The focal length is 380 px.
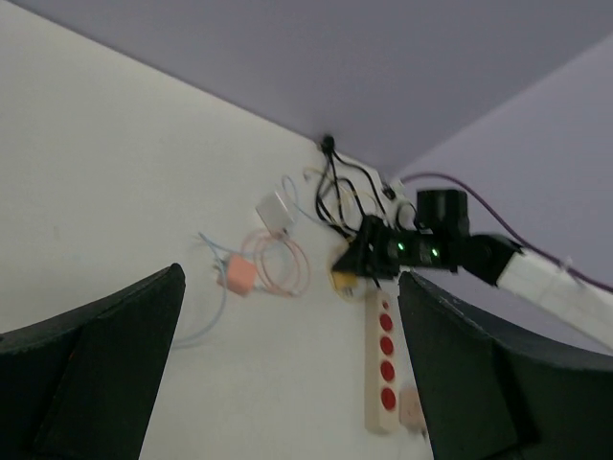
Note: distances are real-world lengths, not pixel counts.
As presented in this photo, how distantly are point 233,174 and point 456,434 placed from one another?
22.43 inches

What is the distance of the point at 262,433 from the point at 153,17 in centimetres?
58.1

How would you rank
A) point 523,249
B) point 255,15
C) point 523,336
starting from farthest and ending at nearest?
point 255,15
point 523,249
point 523,336

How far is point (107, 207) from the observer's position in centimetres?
44.6

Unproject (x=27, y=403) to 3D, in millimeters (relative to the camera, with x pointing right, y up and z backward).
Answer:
(-50, -31, -66)

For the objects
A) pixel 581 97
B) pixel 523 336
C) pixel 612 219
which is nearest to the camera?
pixel 523 336

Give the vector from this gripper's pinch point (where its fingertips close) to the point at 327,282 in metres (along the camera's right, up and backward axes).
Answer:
(0.045, -0.071, -0.518)

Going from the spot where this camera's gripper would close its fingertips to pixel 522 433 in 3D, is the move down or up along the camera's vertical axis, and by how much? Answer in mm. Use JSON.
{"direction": "down", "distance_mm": 18}

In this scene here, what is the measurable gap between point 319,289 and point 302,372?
0.149m

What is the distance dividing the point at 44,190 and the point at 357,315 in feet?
1.687

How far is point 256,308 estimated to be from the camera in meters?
0.535

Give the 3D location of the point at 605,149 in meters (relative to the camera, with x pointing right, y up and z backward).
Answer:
(0.584, 0.162, -0.719)

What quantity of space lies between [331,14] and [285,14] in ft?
0.236

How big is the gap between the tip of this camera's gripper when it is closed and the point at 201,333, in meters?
0.350

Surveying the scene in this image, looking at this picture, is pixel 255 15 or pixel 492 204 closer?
pixel 255 15

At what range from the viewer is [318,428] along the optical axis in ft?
1.700

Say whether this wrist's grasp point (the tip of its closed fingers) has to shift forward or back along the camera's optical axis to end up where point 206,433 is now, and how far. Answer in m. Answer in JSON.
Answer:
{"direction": "forward", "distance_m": 0.263}

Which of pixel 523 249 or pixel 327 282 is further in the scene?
pixel 327 282

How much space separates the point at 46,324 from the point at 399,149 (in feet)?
3.116

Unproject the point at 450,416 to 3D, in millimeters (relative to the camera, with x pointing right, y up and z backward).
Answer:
(37, -47, -96)

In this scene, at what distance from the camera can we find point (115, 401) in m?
0.097

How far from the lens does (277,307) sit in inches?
22.10

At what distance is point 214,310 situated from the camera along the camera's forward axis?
0.486m

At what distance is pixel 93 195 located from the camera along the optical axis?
0.440m

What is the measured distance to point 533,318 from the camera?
0.769m

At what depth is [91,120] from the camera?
47.9 centimetres

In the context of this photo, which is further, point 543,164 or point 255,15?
point 543,164
